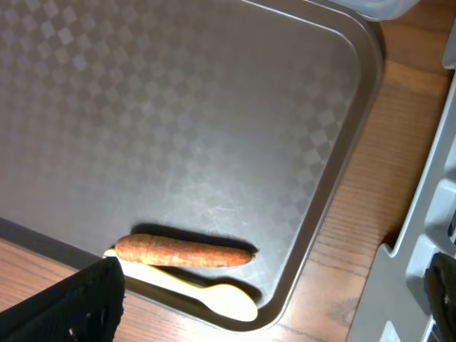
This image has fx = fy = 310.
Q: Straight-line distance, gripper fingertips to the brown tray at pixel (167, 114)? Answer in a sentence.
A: Right now, the brown tray is 8.5in from the gripper tips.
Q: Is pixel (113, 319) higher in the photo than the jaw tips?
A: No.
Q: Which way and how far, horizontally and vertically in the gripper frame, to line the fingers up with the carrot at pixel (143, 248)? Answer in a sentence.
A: To line the gripper up with the carrot at pixel (143, 248) in its own frame, it should move 4.4in to the left and 4.2in down.
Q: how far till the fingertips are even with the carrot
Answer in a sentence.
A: The fingertips would come level with the carrot after a forward move of 5.8in.
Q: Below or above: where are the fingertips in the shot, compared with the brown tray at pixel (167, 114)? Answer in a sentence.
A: The fingertips appear below the brown tray at pixel (167, 114) in the shot.
